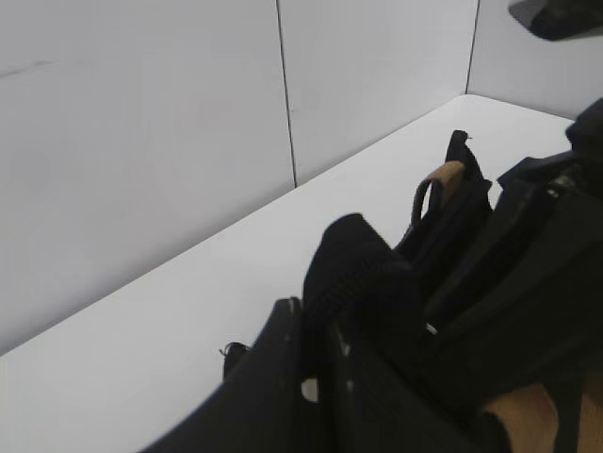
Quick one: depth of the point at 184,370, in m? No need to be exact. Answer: Approximately 0.39 m.
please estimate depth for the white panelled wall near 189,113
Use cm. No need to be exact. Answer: Approximately 46 cm.
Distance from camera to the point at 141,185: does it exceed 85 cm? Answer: No.
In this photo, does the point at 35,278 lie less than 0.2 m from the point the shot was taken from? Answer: No.
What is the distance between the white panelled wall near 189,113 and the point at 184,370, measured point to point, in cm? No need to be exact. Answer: Approximately 24 cm.
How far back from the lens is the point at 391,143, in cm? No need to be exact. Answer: Approximately 67 cm.
